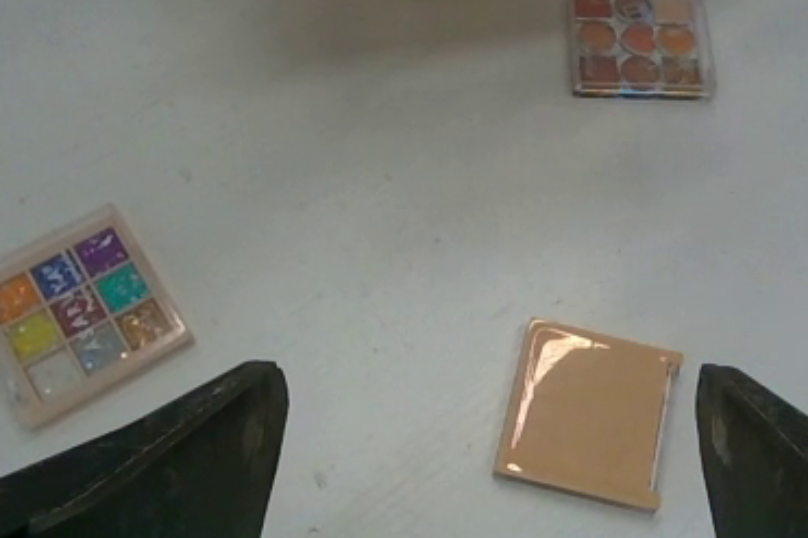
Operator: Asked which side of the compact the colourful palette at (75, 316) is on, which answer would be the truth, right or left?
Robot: left
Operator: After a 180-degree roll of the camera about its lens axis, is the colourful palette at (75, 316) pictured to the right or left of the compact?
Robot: right
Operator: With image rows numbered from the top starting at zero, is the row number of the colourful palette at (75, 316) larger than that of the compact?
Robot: no
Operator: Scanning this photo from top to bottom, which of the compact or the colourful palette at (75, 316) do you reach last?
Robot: the compact
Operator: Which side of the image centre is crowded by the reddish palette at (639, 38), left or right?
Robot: right
